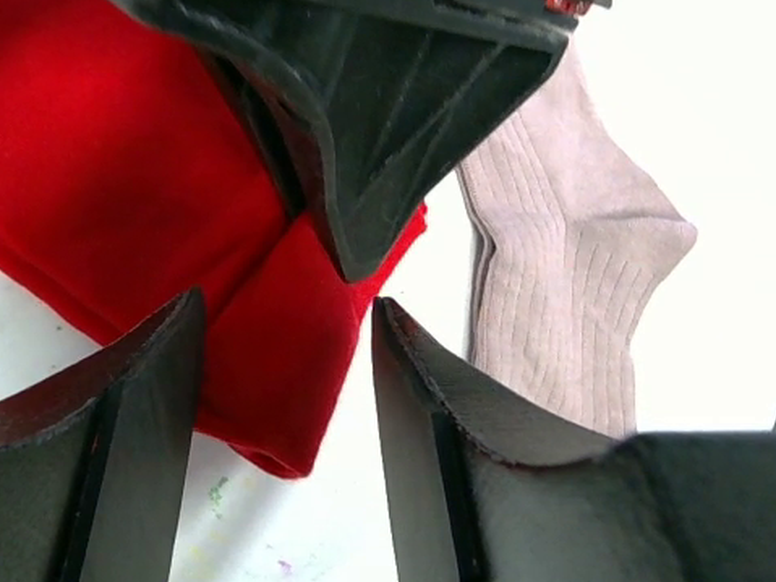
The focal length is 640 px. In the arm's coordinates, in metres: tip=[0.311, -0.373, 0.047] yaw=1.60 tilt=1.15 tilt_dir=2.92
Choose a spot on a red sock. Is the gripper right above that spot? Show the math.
Red sock: at (67, 135)
Spot straight below the gripper: (267, 311)
Gap right in the image ≈ -0.049 m
Gap up in the image ≈ 0.042 m
Image right, in the arm's axes = (cos(yaw), sin(yaw)) = (cos(1.60), sin(1.60)) = (-0.029, 1.000)
Image up, in the arm's axes = (-sin(yaw), cos(yaw)) = (-1.000, -0.029)
Move = gap right · image right + gap up · image up = -0.049 · (-0.029, 1.000) + 0.042 · (-1.000, -0.029) = (-0.041, -0.050) m
New position = tip + move = (0.311, -0.373) + (-0.041, -0.050) = (0.270, -0.423) m
Distance to move = √((-0.041)² + (-0.050)²) = 0.065 m
Lined up (within 0.02 m)? 0.065 ≥ 0.02, so no
